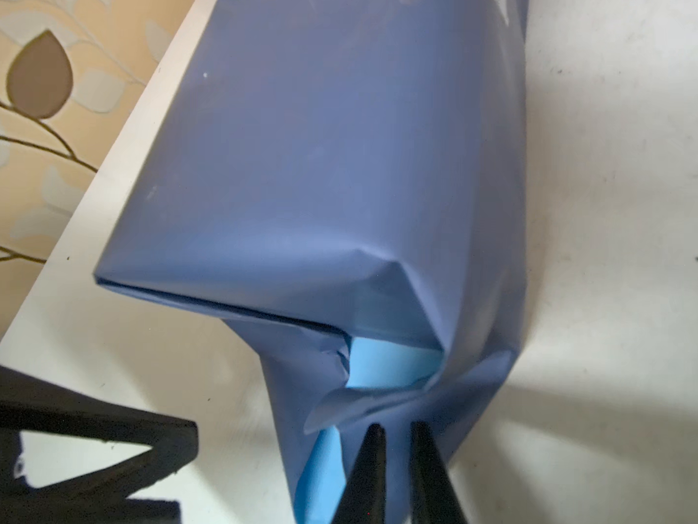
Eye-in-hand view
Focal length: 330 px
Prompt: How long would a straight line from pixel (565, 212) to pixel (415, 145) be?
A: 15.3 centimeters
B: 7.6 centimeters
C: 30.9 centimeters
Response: B

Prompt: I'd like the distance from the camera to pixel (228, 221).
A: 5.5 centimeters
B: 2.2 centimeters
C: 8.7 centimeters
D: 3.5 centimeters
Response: C

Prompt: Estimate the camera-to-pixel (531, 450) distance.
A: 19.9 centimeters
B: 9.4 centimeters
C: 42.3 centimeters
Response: B

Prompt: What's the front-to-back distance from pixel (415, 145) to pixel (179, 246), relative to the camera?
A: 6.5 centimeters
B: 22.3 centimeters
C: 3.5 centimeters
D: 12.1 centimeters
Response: C

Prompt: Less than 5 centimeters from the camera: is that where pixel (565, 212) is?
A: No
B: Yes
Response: A

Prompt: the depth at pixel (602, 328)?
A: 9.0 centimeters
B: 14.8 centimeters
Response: A

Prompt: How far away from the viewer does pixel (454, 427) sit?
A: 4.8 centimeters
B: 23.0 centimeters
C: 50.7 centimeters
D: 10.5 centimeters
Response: D

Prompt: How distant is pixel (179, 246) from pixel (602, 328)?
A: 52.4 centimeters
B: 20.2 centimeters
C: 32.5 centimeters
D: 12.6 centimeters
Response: D

